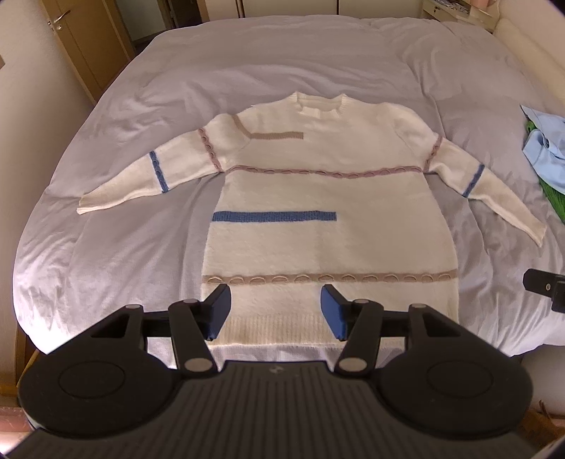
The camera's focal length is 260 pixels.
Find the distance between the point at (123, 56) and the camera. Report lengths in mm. The camera is 1670mm from the point at (123, 56).
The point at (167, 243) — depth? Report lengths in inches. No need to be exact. It's roughly 18in from the lens.
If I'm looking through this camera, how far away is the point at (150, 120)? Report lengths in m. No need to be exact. Roughly 0.62m.
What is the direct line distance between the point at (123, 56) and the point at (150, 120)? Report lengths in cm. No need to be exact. The distance is about 194cm.
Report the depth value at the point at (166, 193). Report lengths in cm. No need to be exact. That's 52cm.
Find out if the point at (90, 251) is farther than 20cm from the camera yep
